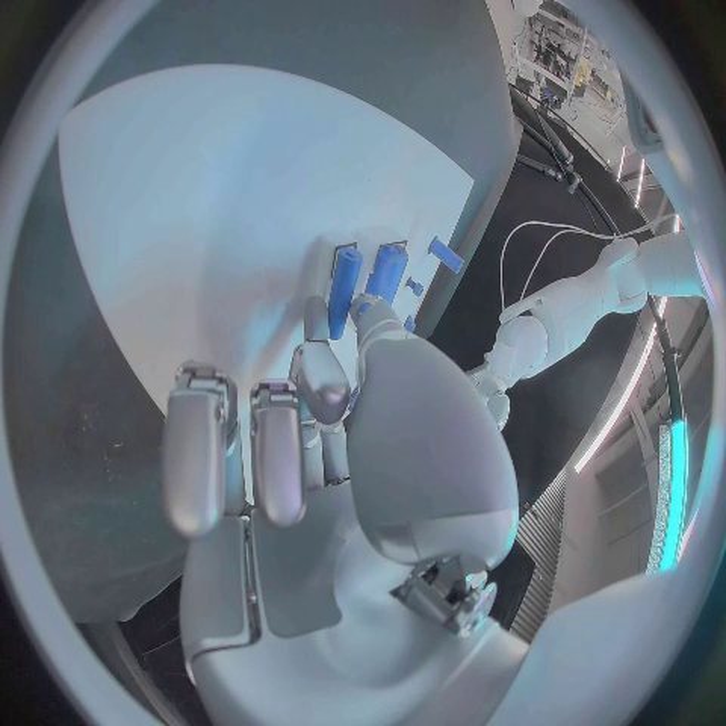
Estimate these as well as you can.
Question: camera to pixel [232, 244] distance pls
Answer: Roughly 0.074 meters.

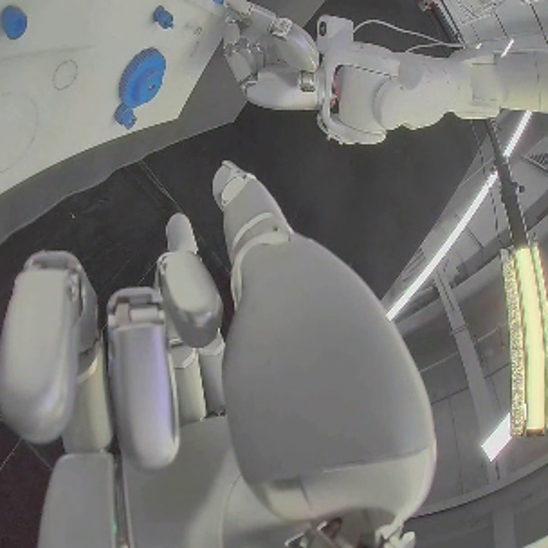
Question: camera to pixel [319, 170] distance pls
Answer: Roughly 0.973 meters.

